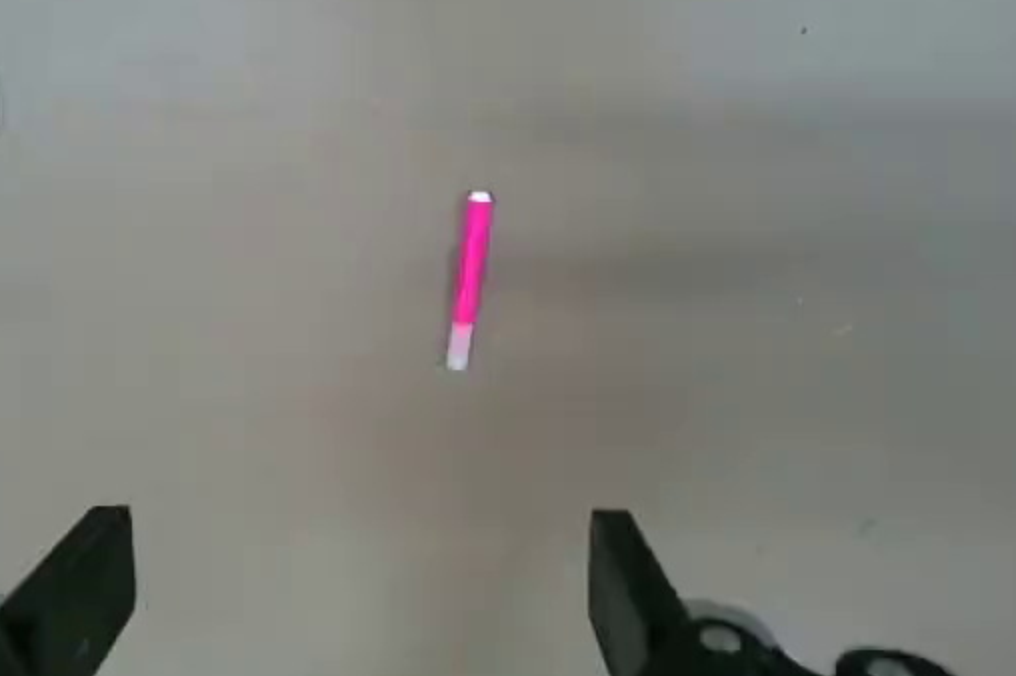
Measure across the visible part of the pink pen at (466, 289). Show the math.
True size ≈ 13.3 cm
Opposite edges: (455, 368), (481, 192)
Size in the image = √((481 - 455)² + (368 - 192)²) = 178 px
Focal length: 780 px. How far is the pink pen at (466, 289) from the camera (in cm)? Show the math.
Depth = focal length · true size / size in the image = 780 · 13.3 / 178 = 58.3 cm
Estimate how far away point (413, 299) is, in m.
0.577
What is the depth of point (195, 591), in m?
0.640
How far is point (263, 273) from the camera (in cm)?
57.2
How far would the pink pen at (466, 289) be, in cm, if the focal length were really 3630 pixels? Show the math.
Depth = focal length · true size / size in the image = 3630 · 13.3 / 178 = 271.2 cm
